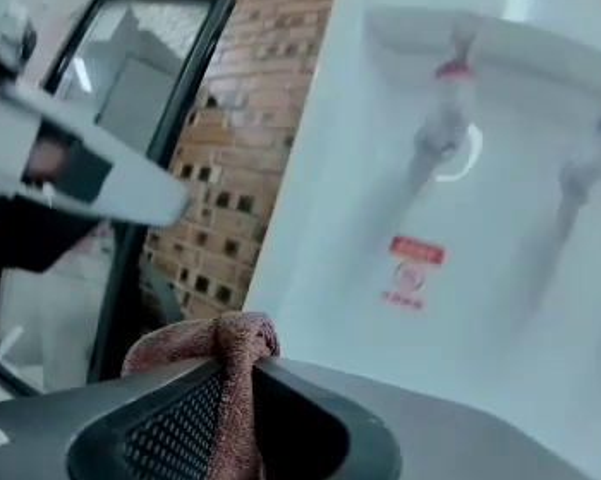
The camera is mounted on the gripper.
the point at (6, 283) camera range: 0.400 metres
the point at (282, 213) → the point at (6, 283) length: 0.783 metres
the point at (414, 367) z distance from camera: 0.160 metres
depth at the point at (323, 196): 0.170 metres
